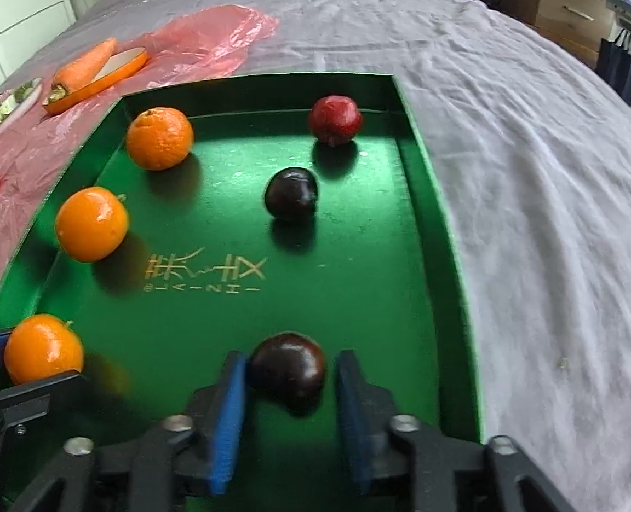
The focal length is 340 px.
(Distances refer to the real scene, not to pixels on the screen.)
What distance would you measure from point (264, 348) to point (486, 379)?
0.298 feet

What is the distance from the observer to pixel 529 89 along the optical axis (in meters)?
0.270

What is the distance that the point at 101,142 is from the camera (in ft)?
0.671

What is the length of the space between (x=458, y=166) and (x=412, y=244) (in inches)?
2.93

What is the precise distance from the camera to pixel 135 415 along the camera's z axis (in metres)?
0.114

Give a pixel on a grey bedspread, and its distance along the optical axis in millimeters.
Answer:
(574,211), 164 millimeters

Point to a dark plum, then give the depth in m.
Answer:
(290,368), 0.106 m

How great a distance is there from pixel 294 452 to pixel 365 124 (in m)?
0.207

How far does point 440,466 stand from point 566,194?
0.644 ft

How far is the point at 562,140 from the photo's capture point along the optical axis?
0.686 feet

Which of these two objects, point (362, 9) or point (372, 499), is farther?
point (362, 9)

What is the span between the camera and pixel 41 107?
35.2 centimetres

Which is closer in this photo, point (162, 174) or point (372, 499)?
point (372, 499)

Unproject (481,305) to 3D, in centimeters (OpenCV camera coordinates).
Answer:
(7.6, 2.2, 14.0)

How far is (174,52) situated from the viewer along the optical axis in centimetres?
35.4

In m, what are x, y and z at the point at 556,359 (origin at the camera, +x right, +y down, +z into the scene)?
(0.110, 0.044, 0.118)

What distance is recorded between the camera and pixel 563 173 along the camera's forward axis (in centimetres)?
18.4

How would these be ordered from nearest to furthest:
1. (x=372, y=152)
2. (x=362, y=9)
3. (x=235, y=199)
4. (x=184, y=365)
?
(x=184, y=365), (x=235, y=199), (x=372, y=152), (x=362, y=9)

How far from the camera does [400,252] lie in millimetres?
161
